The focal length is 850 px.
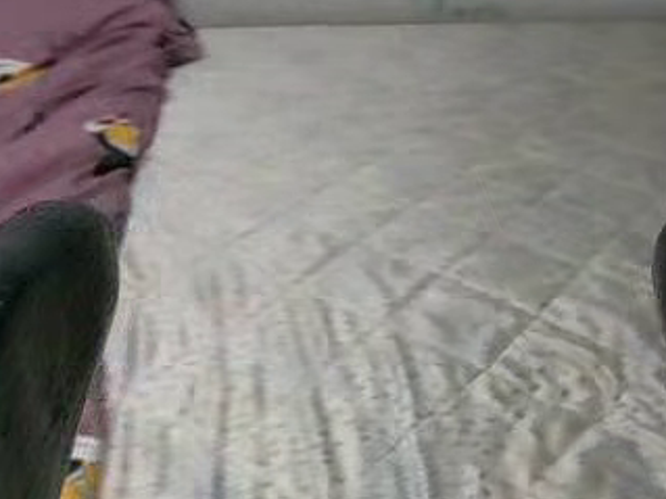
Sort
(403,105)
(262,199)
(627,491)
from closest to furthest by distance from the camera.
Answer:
(627,491), (262,199), (403,105)

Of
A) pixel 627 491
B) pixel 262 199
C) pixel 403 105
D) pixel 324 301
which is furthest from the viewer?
pixel 403 105

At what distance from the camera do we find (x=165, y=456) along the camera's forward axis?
0.597 metres

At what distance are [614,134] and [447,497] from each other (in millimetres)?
612

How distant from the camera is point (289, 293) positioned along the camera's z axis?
754 millimetres

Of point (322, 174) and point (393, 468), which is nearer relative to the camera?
point (393, 468)

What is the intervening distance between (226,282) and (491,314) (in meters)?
0.234

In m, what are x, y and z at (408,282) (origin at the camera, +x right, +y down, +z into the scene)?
(0.067, 0.029, 0.767)

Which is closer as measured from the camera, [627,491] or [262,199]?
[627,491]

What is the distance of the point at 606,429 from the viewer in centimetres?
62.2

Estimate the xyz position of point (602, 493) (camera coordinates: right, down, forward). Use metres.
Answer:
(0.178, 0.161, 0.572)

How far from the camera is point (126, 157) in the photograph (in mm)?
915

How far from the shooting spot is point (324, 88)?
1.138m

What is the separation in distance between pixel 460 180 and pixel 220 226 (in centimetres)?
26.8

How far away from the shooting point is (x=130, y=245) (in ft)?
2.678

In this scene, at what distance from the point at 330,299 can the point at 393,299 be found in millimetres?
55

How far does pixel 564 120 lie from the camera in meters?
1.062

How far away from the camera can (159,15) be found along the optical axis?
1183 millimetres

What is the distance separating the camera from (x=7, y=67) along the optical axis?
3.544ft

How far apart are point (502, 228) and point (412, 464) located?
0.326 meters

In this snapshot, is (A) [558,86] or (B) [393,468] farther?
(A) [558,86]

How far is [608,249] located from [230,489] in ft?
1.445

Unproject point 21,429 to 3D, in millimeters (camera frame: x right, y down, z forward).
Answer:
(-28, 16, 78)
